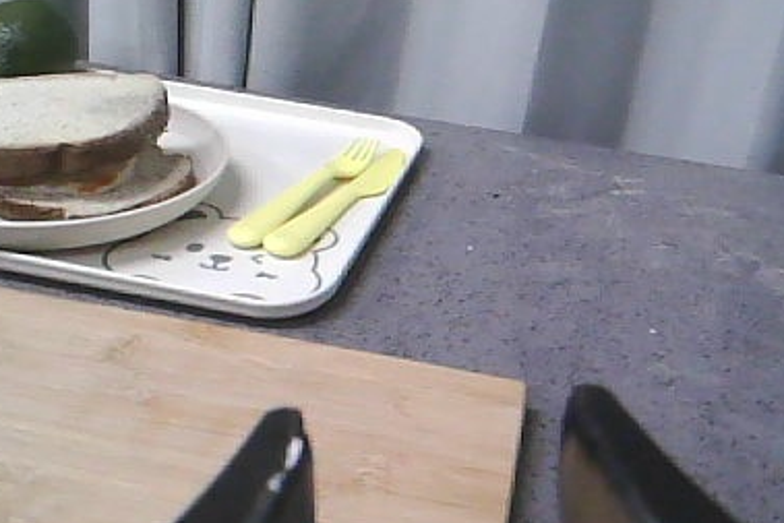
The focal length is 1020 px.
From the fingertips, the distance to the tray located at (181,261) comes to 17 inches.
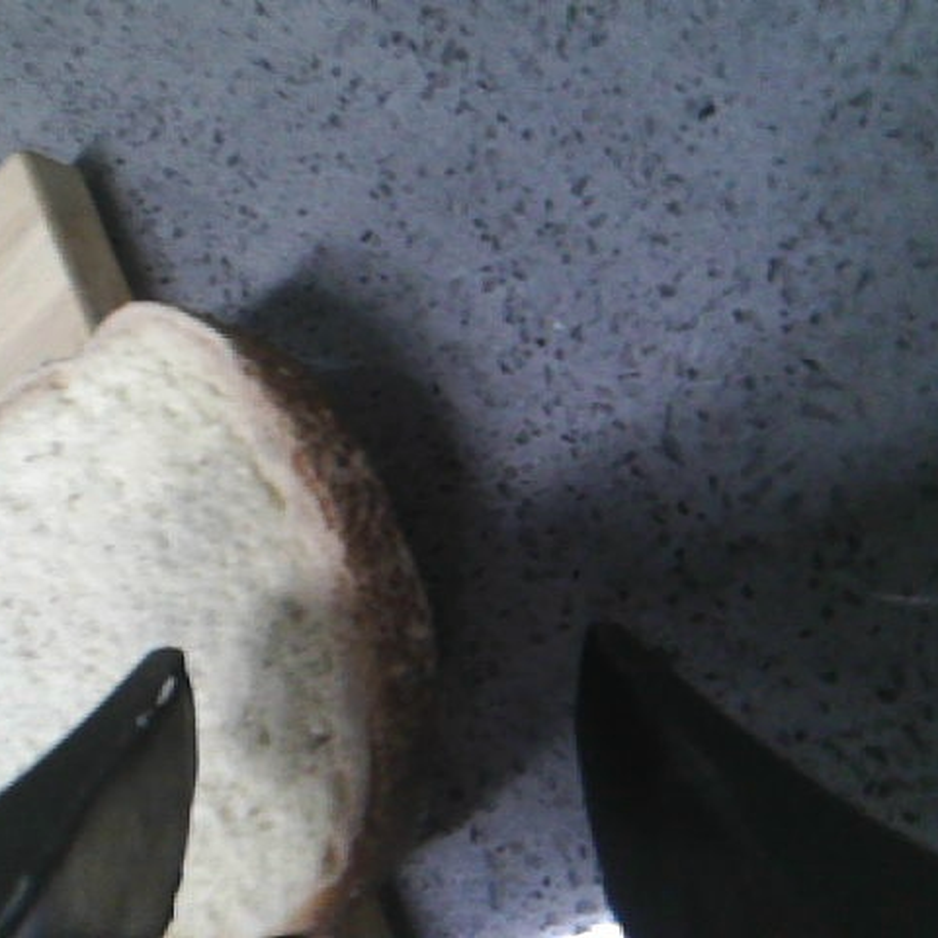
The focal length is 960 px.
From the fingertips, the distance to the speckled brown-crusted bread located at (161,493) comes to 2 inches.
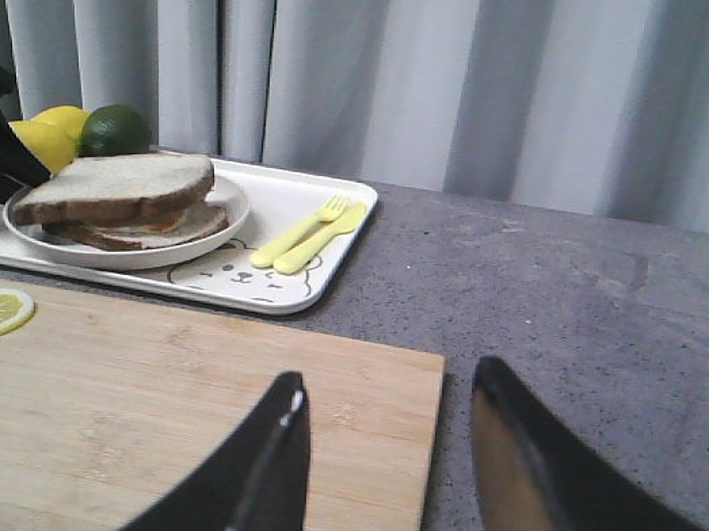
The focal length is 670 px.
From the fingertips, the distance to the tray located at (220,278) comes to 17 inches.
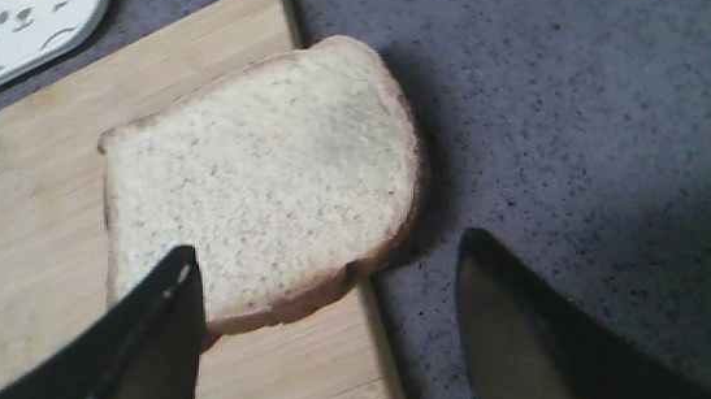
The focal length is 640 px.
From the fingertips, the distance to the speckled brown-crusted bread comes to 6 inches.
